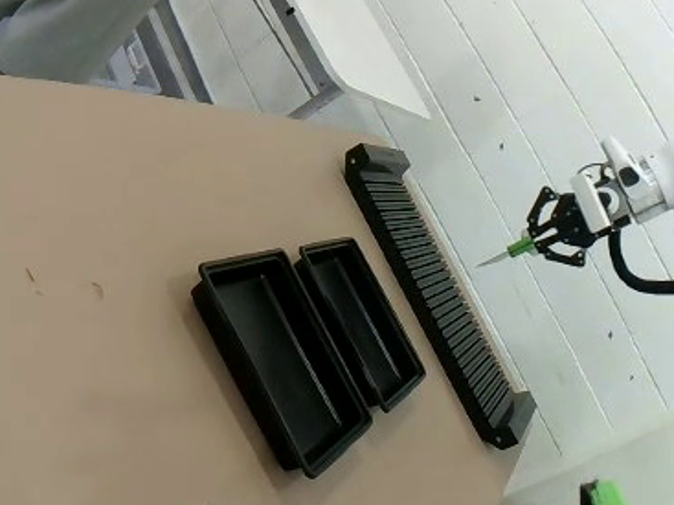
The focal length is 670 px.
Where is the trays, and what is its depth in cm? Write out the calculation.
Pixel: (309, 349)
Endpoints: (228, 259), (336, 459)
Size in pixels = sqrt((336 - 228)**2 + (459 - 259)**2) = 227 px
Actual size ~ 19.1 cm
Depth = focal length * actual size / size in pixels = 670 * 19.1 / 227 = 56.4 cm
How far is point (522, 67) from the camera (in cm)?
193.8
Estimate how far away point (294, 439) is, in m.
0.508
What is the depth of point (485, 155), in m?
2.022
